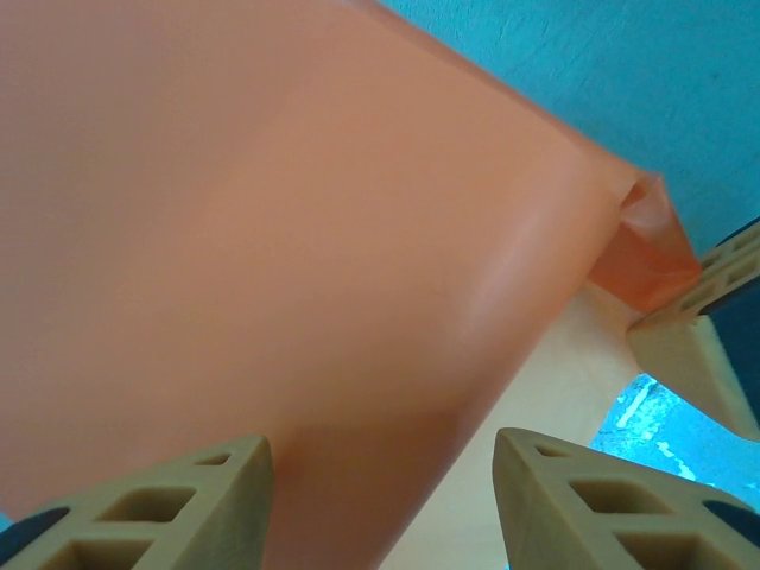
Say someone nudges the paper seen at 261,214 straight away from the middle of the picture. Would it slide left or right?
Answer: Left.
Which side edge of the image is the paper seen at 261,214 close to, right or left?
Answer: Left.
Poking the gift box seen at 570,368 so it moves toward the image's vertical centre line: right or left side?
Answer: Right.
